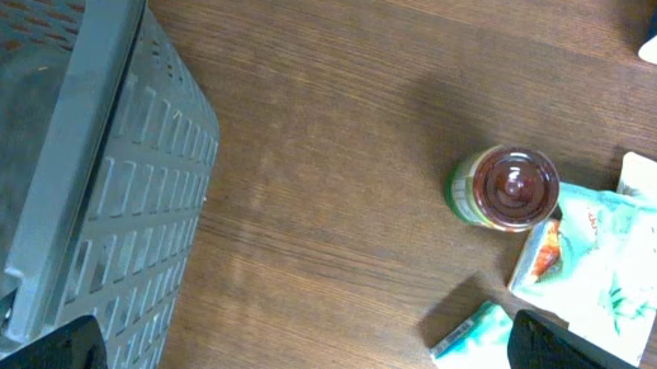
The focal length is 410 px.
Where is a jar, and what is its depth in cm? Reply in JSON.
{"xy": [501, 192], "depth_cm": 31.2}
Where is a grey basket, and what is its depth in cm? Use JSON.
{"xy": [61, 124], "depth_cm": 14.5}
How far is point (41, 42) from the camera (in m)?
0.390
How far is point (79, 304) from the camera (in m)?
0.179
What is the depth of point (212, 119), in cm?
35.2
